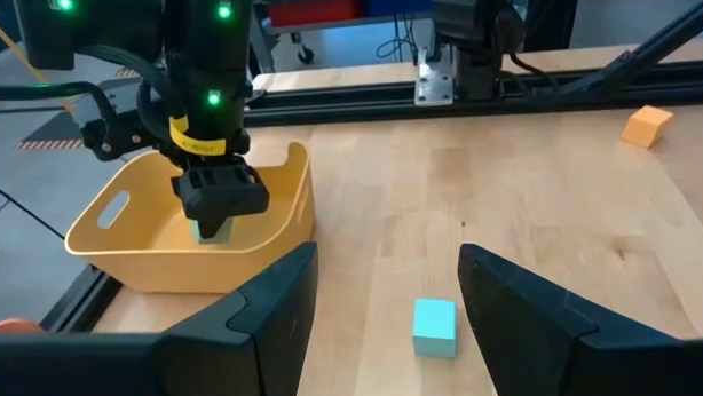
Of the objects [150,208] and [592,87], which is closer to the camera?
[150,208]

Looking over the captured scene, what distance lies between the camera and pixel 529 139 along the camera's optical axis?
0.434 m

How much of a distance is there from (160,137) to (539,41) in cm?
79.9

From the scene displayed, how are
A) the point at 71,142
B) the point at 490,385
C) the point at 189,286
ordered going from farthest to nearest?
the point at 71,142 → the point at 189,286 → the point at 490,385

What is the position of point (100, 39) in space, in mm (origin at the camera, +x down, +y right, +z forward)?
(-88, -140, 207)

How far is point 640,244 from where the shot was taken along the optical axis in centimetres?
30.8

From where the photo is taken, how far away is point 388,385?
262 mm

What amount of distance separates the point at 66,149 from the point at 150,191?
111.90 inches

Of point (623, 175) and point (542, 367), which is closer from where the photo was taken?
point (542, 367)

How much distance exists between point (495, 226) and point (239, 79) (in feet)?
0.843

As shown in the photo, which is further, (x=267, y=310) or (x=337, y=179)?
(x=337, y=179)

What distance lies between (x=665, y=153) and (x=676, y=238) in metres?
0.121

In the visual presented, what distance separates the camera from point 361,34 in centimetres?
282.1

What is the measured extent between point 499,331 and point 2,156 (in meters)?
3.629

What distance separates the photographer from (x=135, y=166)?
390 millimetres

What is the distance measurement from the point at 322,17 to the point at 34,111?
2.673 m

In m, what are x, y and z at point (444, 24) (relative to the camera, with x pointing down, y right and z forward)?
(-0.196, 0.106, 0.418)

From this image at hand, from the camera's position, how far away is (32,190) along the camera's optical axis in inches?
88.93

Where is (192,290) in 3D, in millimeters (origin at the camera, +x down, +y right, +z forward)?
(83, -143, 335)

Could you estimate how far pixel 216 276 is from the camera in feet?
1.010

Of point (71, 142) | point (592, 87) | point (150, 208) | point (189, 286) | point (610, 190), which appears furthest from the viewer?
point (71, 142)

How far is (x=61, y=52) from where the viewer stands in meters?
0.199

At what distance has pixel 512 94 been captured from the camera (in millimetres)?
474
